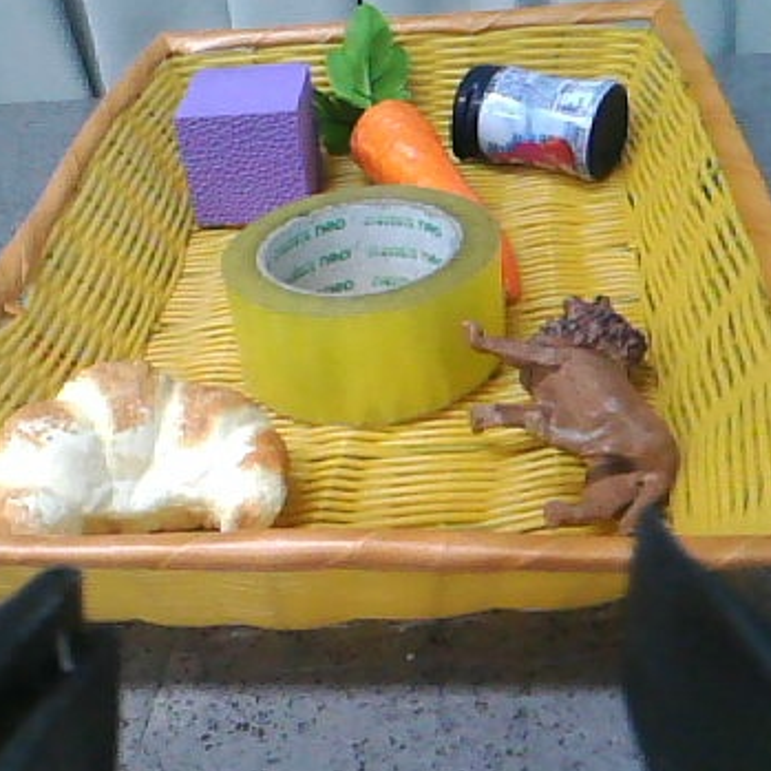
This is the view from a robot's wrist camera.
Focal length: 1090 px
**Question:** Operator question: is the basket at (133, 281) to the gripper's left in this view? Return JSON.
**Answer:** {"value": true}

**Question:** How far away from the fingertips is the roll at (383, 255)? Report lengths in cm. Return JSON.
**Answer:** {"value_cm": 36.5}

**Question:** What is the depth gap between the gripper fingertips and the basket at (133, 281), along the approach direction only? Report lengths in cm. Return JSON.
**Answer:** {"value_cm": 37.6}

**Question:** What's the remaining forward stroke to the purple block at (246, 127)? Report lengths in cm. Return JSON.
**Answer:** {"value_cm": 41.8}

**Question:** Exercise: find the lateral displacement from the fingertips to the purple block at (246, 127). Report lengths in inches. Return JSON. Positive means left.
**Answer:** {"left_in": 2.0}

